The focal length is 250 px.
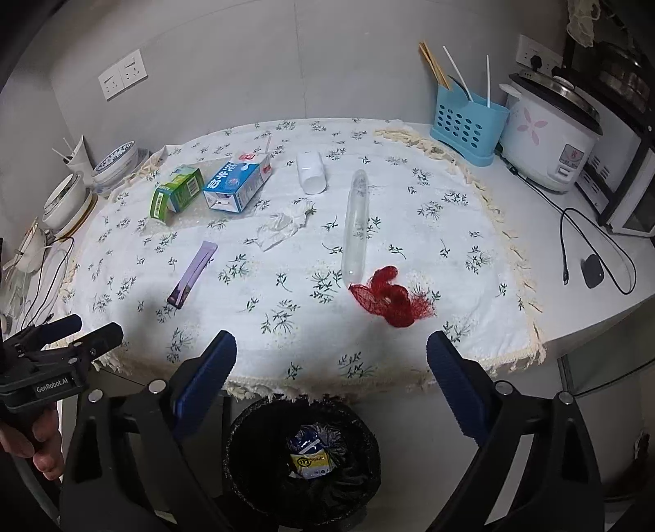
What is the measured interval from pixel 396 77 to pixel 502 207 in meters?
0.36

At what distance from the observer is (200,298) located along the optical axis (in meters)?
0.28

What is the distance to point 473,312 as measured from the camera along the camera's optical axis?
25.4 centimetres

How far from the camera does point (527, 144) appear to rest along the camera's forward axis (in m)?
0.35

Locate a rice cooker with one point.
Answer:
[551, 139]

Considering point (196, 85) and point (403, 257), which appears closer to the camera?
point (403, 257)

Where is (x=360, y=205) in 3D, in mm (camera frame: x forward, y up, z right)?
(358, 89, 40)

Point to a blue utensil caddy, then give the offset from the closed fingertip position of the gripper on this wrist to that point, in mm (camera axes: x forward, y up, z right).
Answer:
(469, 125), offset (256, 314, 265)

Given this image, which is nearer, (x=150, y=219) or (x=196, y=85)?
(x=150, y=219)

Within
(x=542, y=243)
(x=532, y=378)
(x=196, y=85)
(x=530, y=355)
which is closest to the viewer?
(x=530, y=355)

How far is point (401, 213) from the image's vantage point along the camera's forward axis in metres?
0.35

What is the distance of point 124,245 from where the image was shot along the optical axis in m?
0.34

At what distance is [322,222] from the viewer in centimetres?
34.2

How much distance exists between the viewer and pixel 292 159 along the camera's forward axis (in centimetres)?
43.9

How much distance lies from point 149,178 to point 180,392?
603mm

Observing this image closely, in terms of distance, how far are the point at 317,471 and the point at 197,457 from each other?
0.46 meters

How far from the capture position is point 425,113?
0.51 m

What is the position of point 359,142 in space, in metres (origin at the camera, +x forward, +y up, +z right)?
(0.466, 0.252, 0.052)

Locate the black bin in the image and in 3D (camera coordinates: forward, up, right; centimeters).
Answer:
[303,463], at (49.9, -50.1, -7.7)

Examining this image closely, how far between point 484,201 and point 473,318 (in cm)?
21.8
